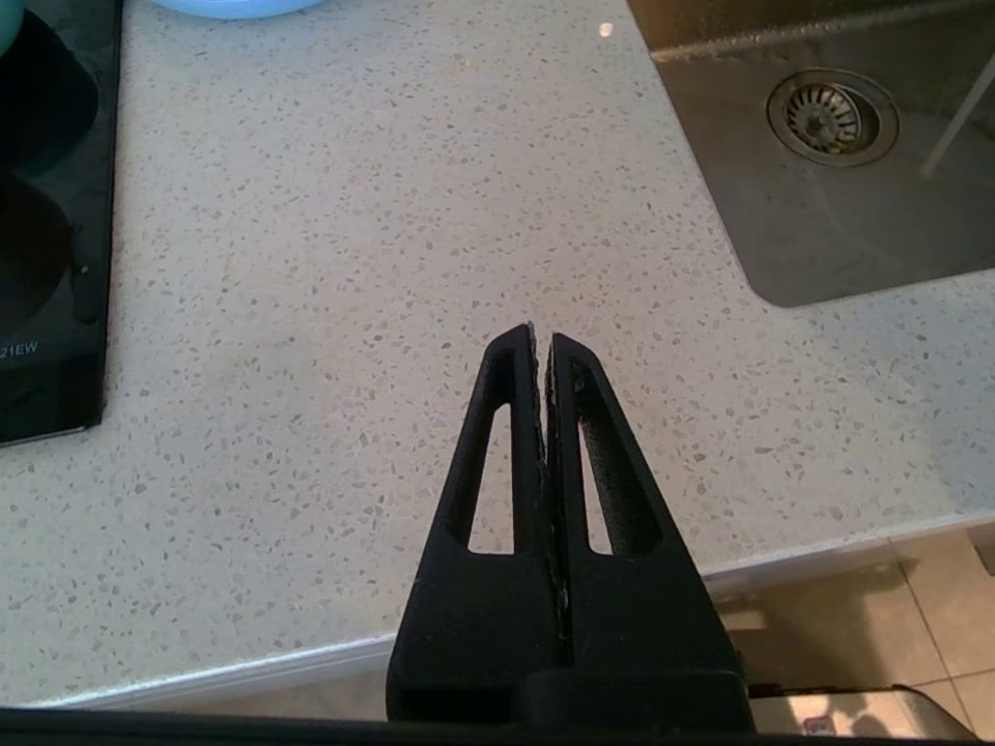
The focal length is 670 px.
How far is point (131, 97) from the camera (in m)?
0.359
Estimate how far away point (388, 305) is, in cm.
30.2
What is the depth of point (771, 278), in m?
0.297
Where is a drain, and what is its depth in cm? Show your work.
Position in the image: (831, 110)
Endpoints: (768, 117), (898, 117)
Size in the image = 898 − 768 = 130 px
True size ≈ 6.4 cm
Distance = focal length × true size / size in the image = 670 × 6.4 / 130 = 33.0 cm
